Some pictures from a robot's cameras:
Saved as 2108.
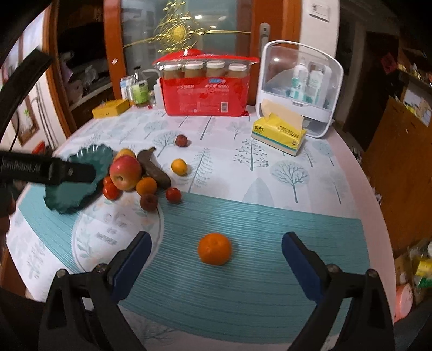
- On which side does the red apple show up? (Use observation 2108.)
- left
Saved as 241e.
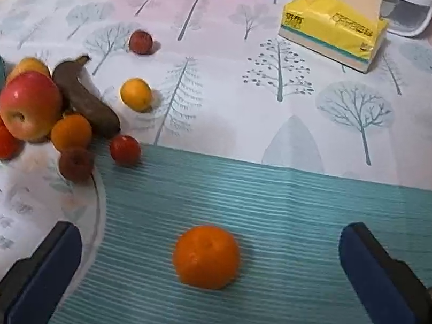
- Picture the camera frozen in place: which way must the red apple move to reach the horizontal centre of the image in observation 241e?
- right
